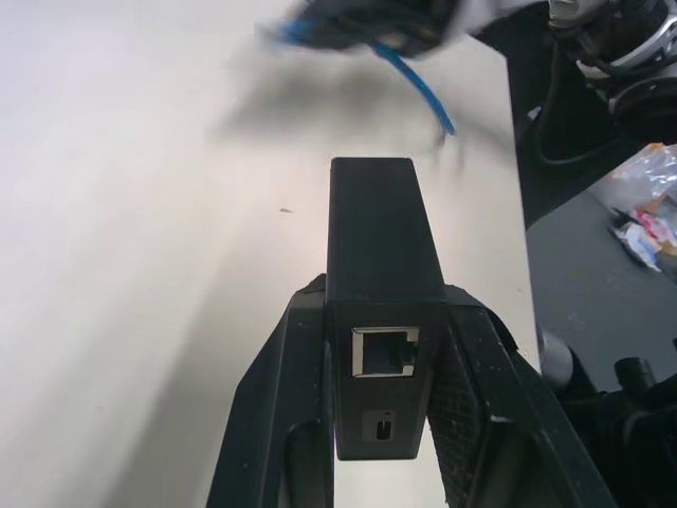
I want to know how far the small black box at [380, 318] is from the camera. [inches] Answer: Roughly 2.8 in.
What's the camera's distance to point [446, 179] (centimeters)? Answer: Maybe 31.5 cm.
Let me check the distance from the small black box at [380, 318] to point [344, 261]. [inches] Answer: Somewhere around 0.5 in.
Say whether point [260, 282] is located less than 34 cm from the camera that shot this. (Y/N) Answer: Y
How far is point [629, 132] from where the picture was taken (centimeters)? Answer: Looks like 32.9 cm.
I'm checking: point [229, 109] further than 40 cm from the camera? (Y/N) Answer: N
